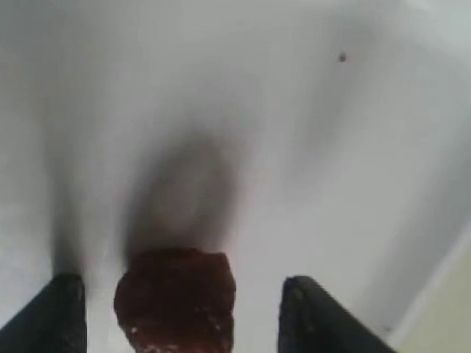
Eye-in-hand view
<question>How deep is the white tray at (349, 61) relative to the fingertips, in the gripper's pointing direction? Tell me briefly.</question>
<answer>About 1.3 centimetres along the axis.</answer>
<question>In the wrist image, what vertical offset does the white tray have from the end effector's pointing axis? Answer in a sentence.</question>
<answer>You need 5.2 centimetres up.</answer>
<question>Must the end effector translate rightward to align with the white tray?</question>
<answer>Yes</answer>
